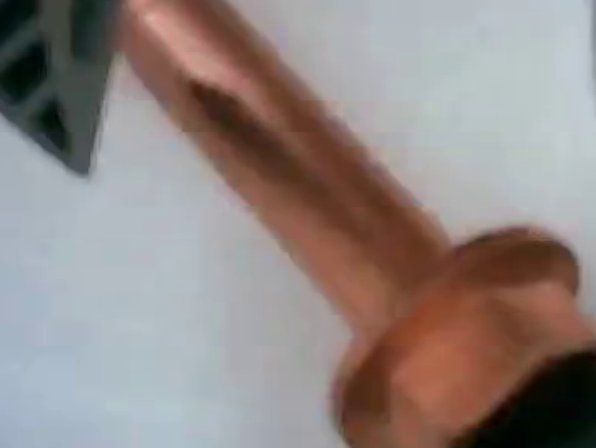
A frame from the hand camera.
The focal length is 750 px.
- What's the camera depth reading for point column 74, row 427? (in cm) Leave out the unit.
= 14.9
- What's the depth of point column 484, row 203 in this frame? (in cm) Leave out the unit.
= 14.6
- depth from camera for point column 122, row 415
(in cm) Leave out the unit.
= 14.9
- I want to know how far point column 284, row 32 is from the camera. (in cm) Leave out the unit.
= 14.0
- what's the real distance point column 122, row 415 to point column 74, row 427
(in cm) Leave out the unit.
= 1.0
- Point column 12, row 346: more than 10 centimeters from the lens or not?
= Yes
- How far is it from point column 484, row 203 over to point column 453, row 104? (in cm) Leave out the unit.
= 2.0
